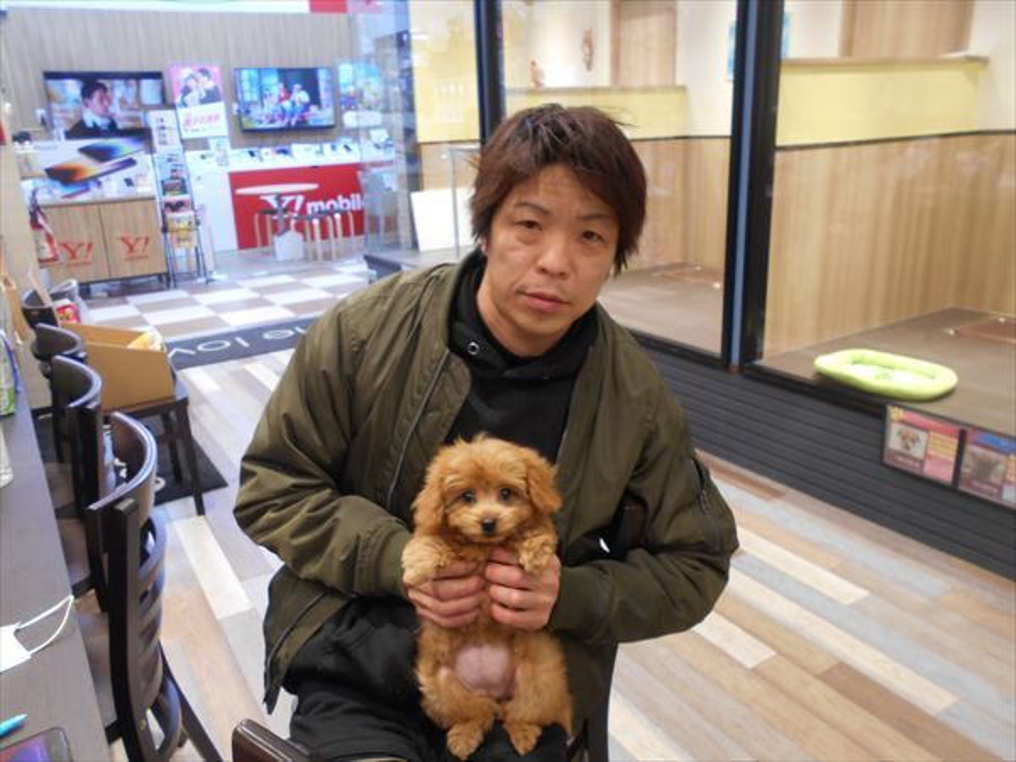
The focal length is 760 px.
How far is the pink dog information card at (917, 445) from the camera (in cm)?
228.2
